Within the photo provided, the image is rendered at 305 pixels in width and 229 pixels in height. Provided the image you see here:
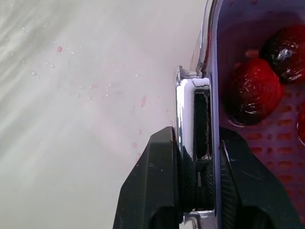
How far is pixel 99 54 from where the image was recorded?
0.150m

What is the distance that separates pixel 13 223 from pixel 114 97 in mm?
96

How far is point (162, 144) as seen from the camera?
79mm

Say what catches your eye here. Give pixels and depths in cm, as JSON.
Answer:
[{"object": "small metal handle", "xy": [191, 108], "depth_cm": 7.1}]

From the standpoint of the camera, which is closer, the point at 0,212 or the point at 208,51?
the point at 208,51

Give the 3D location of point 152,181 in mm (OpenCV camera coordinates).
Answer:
(0, 18, 64)

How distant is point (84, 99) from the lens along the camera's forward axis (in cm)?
15.0

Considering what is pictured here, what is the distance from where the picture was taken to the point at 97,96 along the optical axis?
149 millimetres

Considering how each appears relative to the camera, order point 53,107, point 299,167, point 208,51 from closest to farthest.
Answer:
1. point 208,51
2. point 299,167
3. point 53,107

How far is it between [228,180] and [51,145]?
0.117 metres

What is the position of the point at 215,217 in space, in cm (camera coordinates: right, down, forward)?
(1.9, 3.1, 7.0)

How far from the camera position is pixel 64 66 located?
0.495 ft

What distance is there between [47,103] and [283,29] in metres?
0.138

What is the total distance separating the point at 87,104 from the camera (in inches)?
5.88

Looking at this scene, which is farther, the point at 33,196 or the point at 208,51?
the point at 33,196

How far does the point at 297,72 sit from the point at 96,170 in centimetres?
12.3

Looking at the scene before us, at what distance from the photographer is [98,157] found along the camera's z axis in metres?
0.148

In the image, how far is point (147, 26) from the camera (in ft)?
0.490
